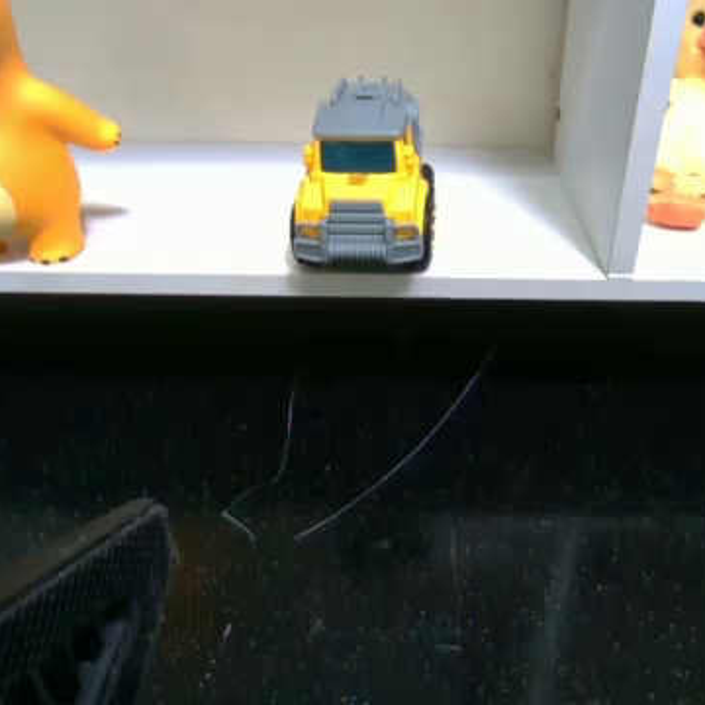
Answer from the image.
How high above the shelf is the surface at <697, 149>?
About 3.2 cm
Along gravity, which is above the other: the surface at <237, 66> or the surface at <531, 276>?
The surface at <237, 66>
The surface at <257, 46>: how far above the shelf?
About 6.2 cm
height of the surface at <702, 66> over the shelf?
About 7.2 cm
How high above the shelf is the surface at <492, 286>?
About 0.0 cm
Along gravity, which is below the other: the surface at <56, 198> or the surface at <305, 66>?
The surface at <56, 198>
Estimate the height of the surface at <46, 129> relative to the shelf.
About 5.8 cm
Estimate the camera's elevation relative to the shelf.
About 14.4 cm
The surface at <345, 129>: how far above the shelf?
About 6.4 cm
